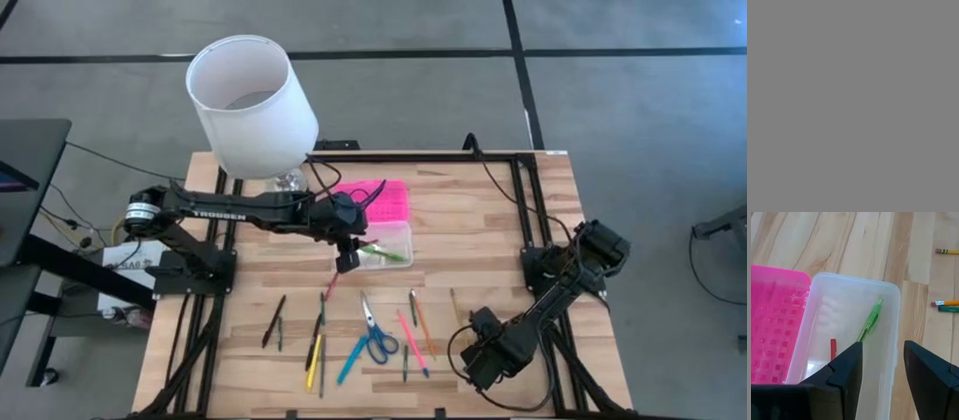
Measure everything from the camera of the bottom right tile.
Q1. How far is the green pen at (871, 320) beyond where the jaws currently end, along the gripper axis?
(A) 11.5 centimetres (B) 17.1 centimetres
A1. B

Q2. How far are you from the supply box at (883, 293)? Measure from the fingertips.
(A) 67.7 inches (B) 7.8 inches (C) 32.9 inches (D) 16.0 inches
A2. B

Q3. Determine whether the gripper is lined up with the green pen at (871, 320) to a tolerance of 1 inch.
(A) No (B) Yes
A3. A

